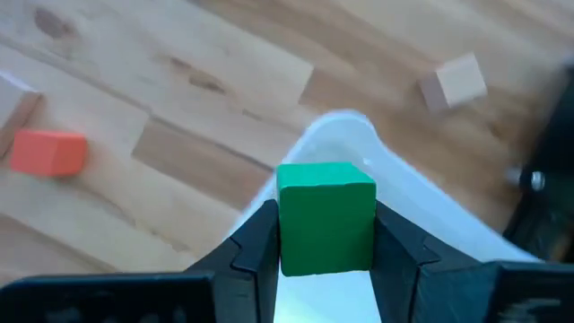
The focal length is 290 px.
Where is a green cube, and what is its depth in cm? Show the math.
Location: (326, 215)
Edges: (279, 220), (374, 217)
Apparent size = √((374 − 279)² + (220 − 217)²) = 95 px
Physical size ≈ 2.9 cm
Distance from the camera = focal length × physical size ÷ apparent size = 290 × 2.9 ÷ 95 = 8.9 cm
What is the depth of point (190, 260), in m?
0.246
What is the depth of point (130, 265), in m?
0.245
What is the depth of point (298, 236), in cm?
8.8
